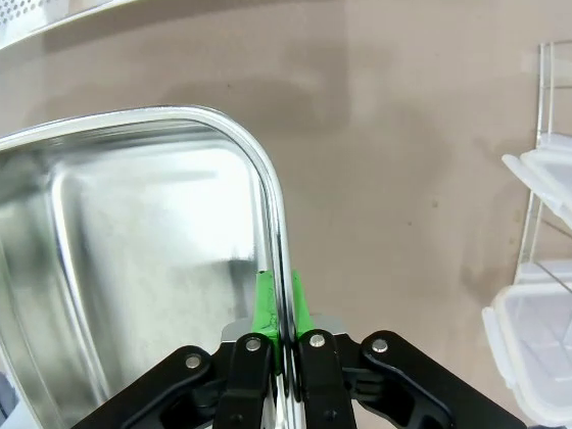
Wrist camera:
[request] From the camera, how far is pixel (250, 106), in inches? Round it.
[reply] I'd estimate 11 inches.
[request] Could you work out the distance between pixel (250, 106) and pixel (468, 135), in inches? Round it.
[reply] It comes to 7 inches.
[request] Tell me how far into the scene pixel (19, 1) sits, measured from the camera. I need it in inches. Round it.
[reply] It's roughly 12 inches from the lens.
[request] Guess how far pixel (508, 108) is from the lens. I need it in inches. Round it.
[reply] It's about 10 inches away.
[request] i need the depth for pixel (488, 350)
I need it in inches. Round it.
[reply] It's 12 inches away.
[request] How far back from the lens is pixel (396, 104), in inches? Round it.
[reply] Pixel (396, 104) sits about 11 inches away.
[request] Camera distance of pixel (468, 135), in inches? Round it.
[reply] That's 11 inches.
